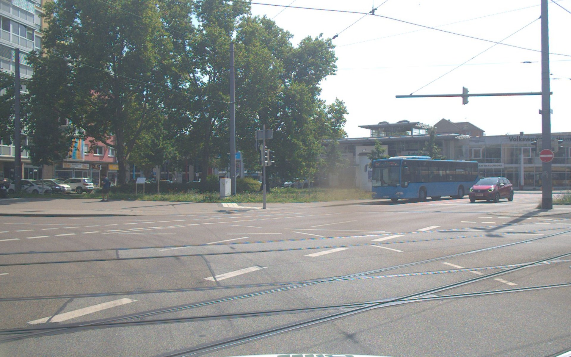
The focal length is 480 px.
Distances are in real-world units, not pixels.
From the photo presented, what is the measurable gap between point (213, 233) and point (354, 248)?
4.53m

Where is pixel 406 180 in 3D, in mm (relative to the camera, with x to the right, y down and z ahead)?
(7861, 306, 32334)

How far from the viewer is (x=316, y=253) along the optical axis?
982cm

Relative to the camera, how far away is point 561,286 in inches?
268

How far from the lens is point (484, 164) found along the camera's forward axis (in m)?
69.8

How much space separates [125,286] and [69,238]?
625cm

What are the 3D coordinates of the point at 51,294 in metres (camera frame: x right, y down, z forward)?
(-3.23, 1.54, 6.52)

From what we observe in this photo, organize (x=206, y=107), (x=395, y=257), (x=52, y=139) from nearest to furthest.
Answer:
(x=395, y=257)
(x=52, y=139)
(x=206, y=107)

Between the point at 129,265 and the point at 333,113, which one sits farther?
the point at 333,113

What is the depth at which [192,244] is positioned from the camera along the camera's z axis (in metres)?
11.5

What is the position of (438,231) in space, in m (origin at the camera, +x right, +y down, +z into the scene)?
(4.28, 1.53, 13.89)

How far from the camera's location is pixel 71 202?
2849 cm

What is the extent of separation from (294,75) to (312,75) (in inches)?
133

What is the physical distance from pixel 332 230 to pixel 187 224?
506cm

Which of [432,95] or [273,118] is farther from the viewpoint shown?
[273,118]

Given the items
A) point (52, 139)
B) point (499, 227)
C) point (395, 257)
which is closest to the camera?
point (395, 257)

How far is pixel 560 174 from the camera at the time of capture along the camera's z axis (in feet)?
246

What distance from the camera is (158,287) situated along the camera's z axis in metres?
6.88

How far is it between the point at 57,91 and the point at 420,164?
29.2 m

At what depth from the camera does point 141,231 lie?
13.7 m

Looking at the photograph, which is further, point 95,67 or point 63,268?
point 95,67

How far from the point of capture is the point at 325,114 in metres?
51.7

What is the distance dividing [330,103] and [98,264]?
47007 millimetres
